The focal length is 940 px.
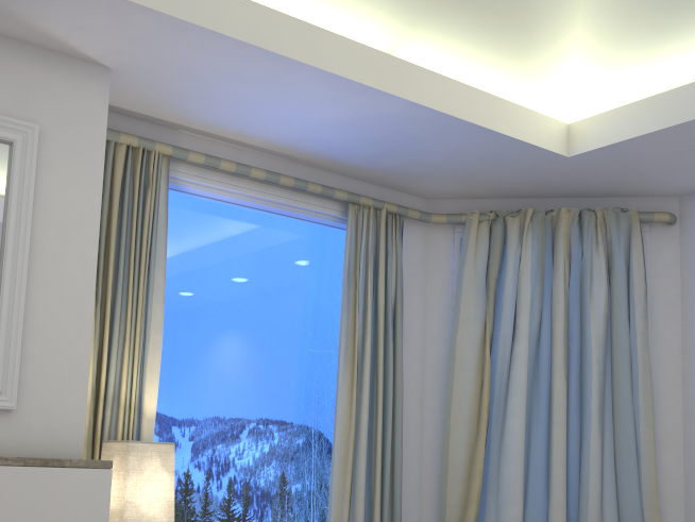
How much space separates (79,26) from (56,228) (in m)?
0.65

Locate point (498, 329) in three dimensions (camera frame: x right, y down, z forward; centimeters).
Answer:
(73, 33, 453)

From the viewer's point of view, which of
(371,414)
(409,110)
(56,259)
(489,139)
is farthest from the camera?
(371,414)

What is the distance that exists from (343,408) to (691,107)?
189 centimetres

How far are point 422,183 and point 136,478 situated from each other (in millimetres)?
2063

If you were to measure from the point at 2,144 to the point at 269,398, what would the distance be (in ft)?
5.33

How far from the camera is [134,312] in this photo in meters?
3.62

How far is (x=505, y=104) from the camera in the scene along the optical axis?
3.91m

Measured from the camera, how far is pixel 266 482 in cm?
404

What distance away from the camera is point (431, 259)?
4727 mm

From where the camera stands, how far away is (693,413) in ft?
14.3

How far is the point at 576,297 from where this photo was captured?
177 inches

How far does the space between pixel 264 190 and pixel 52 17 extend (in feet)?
4.45

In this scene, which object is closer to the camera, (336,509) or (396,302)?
(336,509)

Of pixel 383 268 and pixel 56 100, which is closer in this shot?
pixel 56 100

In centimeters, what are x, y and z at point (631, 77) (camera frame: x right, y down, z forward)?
(117, -75, 397)

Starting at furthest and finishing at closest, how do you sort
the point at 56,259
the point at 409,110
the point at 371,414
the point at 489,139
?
the point at 371,414 > the point at 489,139 > the point at 409,110 > the point at 56,259

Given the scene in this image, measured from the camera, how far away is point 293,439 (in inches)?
164

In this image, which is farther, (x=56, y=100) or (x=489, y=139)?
(x=489, y=139)

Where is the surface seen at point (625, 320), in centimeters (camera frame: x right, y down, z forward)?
(130, 28, 439)

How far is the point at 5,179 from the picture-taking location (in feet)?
10.0

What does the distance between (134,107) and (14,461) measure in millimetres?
1512

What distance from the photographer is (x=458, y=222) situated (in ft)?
15.4
